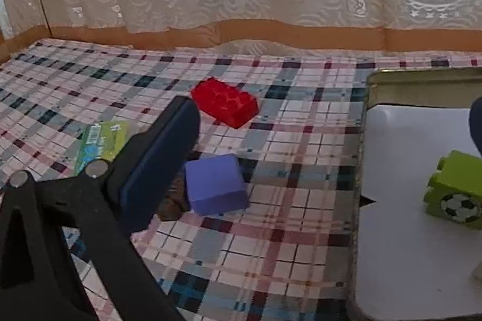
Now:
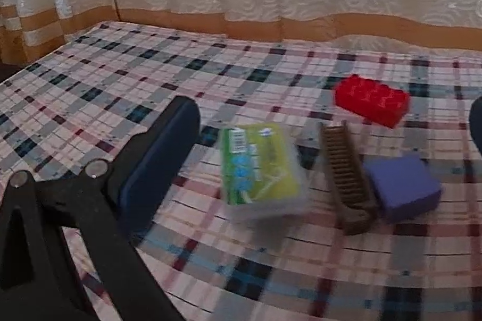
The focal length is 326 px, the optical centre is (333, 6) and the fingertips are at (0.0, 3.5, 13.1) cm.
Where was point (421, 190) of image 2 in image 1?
[222, 188]
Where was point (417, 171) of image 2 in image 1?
[227, 170]
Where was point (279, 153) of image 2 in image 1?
[117, 145]
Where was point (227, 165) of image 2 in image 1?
[81, 153]
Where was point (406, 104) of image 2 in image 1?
[255, 106]
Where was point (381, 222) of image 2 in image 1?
[193, 214]
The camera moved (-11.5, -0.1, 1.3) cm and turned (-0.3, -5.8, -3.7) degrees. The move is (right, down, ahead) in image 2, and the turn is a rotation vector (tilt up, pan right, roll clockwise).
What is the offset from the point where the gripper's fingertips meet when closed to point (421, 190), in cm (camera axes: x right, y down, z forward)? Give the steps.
Match in image 1: (222, 188)
Lens distortion: too large to triangulate
Depth ≈ 17.2 cm
Right of the camera ≈ 5.4 cm
Down from the camera ≈ 11.3 cm
Offset = (right, down, depth) - fingertips = (5.4, 11.3, 17.2) - (0.0, 3.5, 13.1) = (5.4, 7.8, 4.1) cm
Between the fingers? no
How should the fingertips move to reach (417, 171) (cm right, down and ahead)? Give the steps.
Match in image 1: (227, 170)
Lens distortion: too large to triangulate
Depth ≈ 18.7 cm
Right of the camera ≈ 5.5 cm
Down from the camera ≈ 10.8 cm
Offset = (right, down, depth) - fingertips = (5.5, 10.8, 18.7) - (0.0, 3.5, 13.1) = (5.5, 7.3, 5.6) cm
Between the fingers? no
